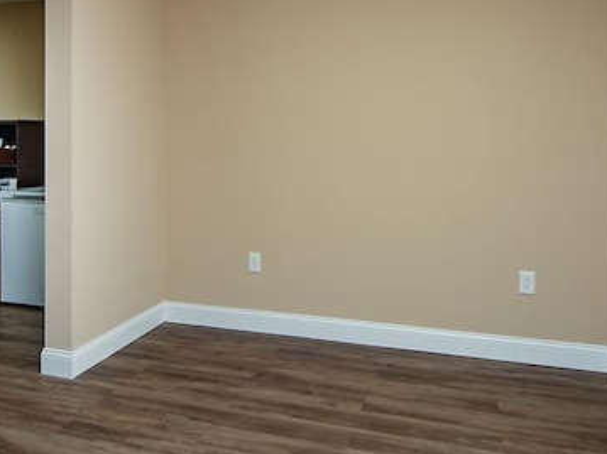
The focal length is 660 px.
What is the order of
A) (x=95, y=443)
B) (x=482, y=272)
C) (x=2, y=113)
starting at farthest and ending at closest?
1. (x=2, y=113)
2. (x=482, y=272)
3. (x=95, y=443)

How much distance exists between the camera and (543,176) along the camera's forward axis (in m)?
3.67

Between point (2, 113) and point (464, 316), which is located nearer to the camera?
point (464, 316)

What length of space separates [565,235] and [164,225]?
7.84 feet

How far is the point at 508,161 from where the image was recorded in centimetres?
371

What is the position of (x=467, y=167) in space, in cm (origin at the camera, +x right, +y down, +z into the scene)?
(90, -34, 376)

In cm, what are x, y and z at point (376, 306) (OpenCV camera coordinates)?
(42, 46, 401)

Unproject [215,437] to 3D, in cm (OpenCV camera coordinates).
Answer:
(-37, 87, 280)

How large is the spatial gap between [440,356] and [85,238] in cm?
207

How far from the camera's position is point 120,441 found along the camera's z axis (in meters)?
2.73

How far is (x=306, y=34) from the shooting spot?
3.92 meters

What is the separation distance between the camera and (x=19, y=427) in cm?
280

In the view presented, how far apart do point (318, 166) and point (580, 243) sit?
1.47 meters

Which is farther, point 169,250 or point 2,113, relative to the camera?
point 2,113

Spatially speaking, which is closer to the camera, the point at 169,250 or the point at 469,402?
the point at 469,402

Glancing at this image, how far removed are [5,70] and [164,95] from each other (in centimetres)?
232

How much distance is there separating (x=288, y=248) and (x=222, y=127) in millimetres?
877

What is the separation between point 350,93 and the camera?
389cm

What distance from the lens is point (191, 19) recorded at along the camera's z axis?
13.5 ft

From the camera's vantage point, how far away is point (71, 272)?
3339 mm

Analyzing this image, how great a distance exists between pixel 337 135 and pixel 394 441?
1.81 meters

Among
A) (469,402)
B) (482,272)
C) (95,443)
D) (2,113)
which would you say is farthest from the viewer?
(2,113)

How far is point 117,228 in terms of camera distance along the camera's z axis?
3.75m
